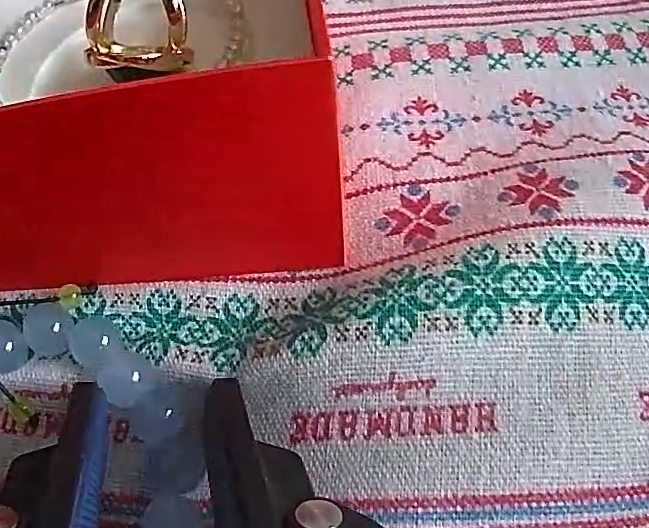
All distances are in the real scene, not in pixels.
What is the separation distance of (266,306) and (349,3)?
4.39 inches

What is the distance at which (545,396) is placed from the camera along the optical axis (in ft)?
0.366

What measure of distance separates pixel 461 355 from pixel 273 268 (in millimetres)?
45

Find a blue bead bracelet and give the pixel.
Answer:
(17,359)

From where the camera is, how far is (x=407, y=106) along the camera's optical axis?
0.529ft

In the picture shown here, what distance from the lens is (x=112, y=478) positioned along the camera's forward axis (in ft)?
0.371

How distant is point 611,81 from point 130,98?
0.135 m

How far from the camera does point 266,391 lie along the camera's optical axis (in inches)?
4.63

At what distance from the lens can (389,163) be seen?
151mm

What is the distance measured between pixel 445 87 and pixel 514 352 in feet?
0.264

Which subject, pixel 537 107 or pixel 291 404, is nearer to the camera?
pixel 291 404

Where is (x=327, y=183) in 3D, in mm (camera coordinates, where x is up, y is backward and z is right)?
(15, -113, 1)

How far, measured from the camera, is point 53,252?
0.124m

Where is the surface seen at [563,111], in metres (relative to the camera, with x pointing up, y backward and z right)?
(0.039, -0.155, 0.067)

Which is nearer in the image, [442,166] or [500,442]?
[500,442]

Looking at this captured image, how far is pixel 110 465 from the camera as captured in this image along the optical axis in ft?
0.375

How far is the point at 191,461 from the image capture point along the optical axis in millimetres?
114

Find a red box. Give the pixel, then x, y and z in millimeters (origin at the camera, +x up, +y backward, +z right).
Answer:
(76, 191), at (14, -109, -47)

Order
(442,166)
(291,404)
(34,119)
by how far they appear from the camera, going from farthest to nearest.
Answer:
(442,166) → (291,404) → (34,119)
